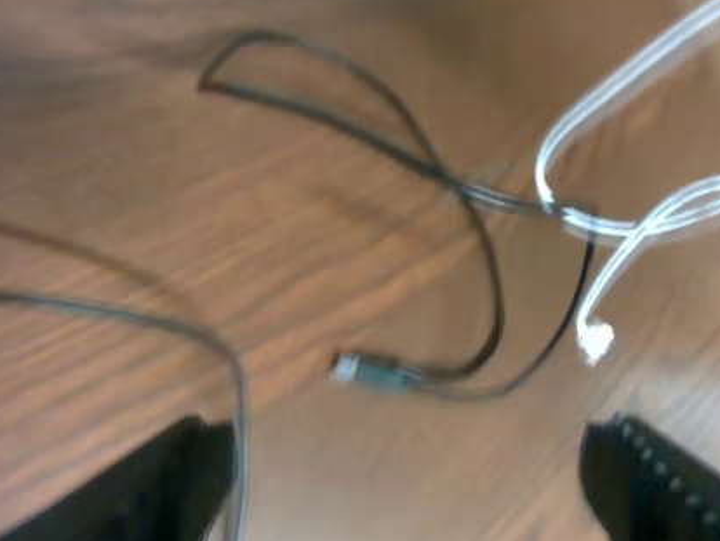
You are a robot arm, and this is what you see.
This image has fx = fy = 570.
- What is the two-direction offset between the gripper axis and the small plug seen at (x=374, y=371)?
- 2.2 cm left, 15.1 cm down
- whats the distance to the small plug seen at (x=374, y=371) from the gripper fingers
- 26.1 cm
